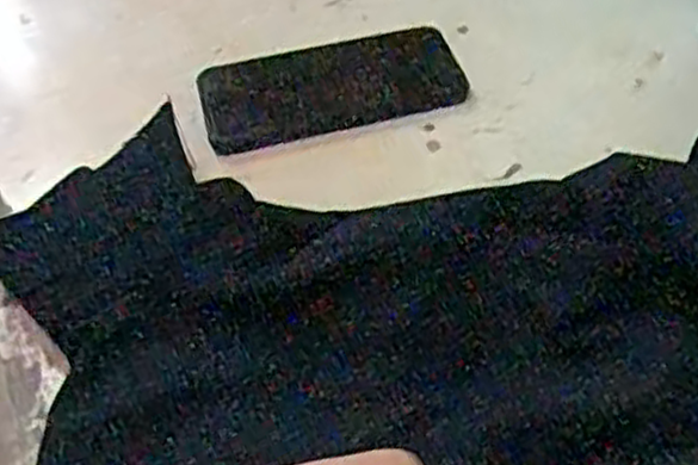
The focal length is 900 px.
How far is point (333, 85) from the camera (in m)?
0.577
